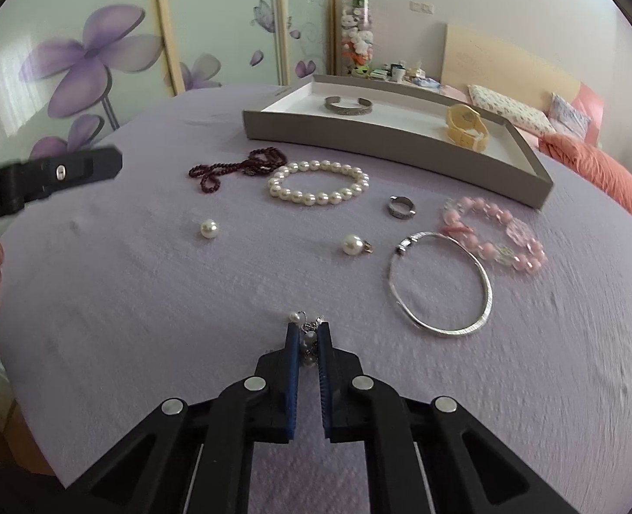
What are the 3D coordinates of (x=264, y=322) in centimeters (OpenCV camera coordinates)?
(-2.6, 3.4, 13.3)

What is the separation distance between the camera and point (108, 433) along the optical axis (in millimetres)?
85

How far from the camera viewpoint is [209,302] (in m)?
0.14

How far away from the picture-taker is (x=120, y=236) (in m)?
0.18

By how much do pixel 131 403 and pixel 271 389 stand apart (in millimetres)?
92

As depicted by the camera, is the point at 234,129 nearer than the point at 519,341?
No

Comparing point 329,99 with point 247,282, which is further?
point 329,99

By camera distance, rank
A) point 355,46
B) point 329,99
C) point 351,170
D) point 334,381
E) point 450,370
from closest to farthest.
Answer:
point 334,381 → point 450,370 → point 351,170 → point 329,99 → point 355,46

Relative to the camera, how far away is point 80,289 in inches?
5.64

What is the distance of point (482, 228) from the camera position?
17.9cm

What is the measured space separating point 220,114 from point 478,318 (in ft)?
1.29

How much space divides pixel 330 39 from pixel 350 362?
2356 mm

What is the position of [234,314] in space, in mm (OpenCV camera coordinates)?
(-43, 30, 136)

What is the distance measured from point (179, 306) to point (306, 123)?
0.638 feet

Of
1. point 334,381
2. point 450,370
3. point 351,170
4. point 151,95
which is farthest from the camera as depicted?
point 151,95

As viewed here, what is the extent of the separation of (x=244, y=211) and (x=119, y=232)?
0.374 feet

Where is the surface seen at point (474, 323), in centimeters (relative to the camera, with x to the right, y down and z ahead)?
(8.9, 3.7, 12.9)

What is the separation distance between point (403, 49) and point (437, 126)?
198.6 centimetres

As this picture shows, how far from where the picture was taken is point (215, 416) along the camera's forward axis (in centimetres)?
5.7

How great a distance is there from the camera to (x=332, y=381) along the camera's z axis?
0.08m

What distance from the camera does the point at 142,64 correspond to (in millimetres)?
523

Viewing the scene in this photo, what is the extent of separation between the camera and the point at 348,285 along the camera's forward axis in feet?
0.48

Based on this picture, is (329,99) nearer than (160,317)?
No
